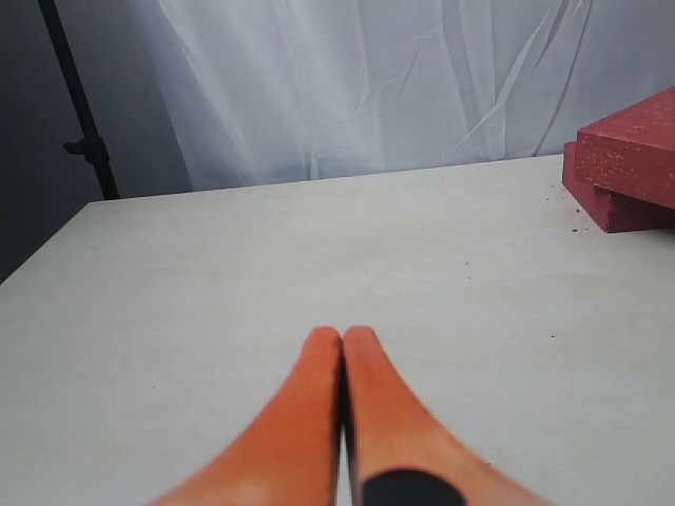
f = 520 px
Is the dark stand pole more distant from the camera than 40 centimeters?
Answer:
Yes.
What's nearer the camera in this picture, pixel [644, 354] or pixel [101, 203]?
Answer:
Pixel [644, 354].
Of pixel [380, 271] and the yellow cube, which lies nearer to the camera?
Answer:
I don't see any yellow cube in this image.
